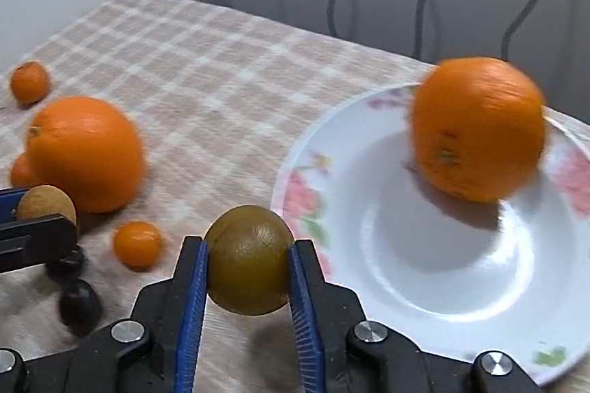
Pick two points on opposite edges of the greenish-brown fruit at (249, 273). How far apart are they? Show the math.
Real size: about 3.5 cm
Edge pixels: (249, 205), (249, 315)
Size in the image = 315 - 205 = 110 px
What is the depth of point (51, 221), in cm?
14.9
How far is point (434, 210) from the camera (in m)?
0.205
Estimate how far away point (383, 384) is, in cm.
6.4
